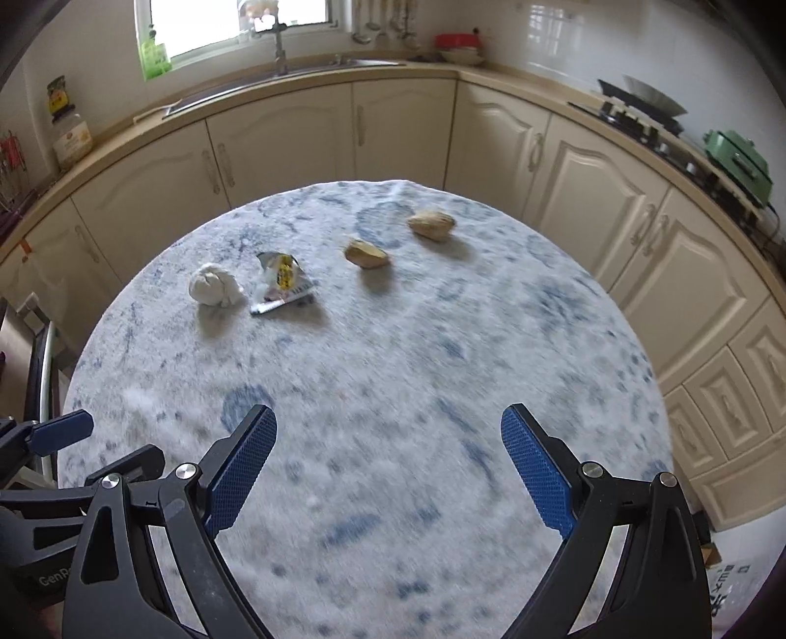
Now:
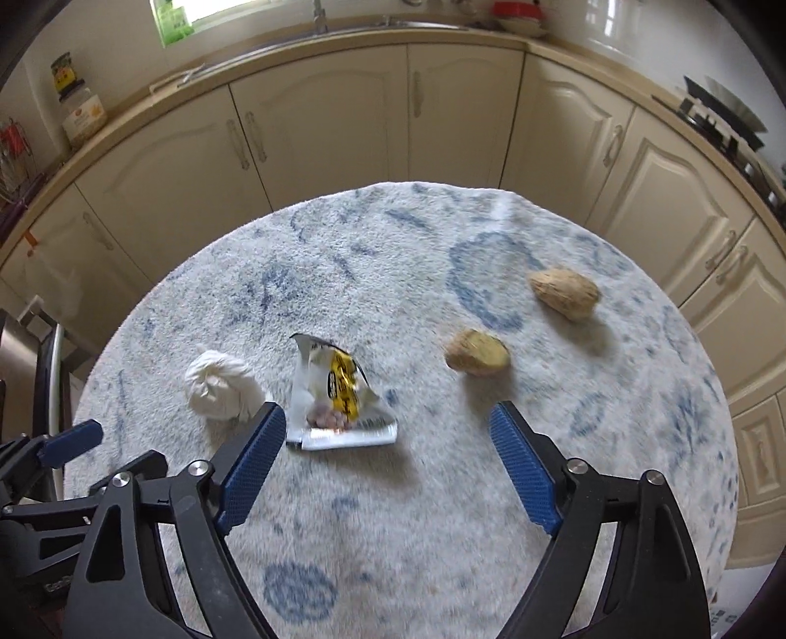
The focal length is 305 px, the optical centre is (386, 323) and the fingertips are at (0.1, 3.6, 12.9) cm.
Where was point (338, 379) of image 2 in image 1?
[283, 271]
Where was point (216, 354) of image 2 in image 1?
[212, 263]
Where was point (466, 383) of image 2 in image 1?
[361, 273]
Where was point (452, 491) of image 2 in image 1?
[351, 328]
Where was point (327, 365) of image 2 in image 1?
[277, 266]
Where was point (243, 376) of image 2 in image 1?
[228, 274]
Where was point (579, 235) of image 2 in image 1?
[454, 199]
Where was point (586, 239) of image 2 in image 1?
[460, 201]
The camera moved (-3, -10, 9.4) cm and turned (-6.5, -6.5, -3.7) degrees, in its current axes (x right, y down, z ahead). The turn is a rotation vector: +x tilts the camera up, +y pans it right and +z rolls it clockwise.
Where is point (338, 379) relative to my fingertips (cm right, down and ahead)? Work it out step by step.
Same point in image 1: (283, 271)
Lens distortion: small
Corrected for the turn = (283, 271) rotated by (6.5, 6.5, 3.7) degrees = (323, 231)
Parallax in y = 231 − 379 = -148 px
Pixels from centre = 231 − 323 = -92 px
Depth = (focal length × move down − pixels from centre × move ahead) ÷ parallax = (305 × (-10) − (-92) × 9.4) ÷ (-148) = (-3050 − (-864.8)) ÷ (-148) = -2185.2 ÷ (-148) = 14.8 cm
Right of the camera = (x − centre x) × depth ÷ focal length = (338 − 386) × 14.8 ÷ 305 = -2.3 cm
Down from the camera = (y − centre y) × depth ÷ focal length = (379 − 323) × 14.8 ÷ 305 = 2.7 cm
Offset = (right, down, depth) − fingertips = (-2.3, 2.7, 14.8) − (0.1, 3.6, 12.9) = (-2.4, -0.9, 1.9) cm
If I closed now, would that point be between the fingertips? no
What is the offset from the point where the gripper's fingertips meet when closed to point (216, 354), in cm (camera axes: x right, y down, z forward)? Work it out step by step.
Same point in image 1: (212, 263)
Lens distortion: too large to triangulate
Depth ≈ 13.8 cm
Right of the camera ≈ -8.6 cm
Down from the camera ≈ 1.6 cm
Offset = (right, down, depth) − fingertips = (-8.6, 1.6, 13.8) − (0.1, 3.6, 12.9) = (-8.7, -2.0, 0.9) cm
If I closed now, would that point be between the fingertips? no
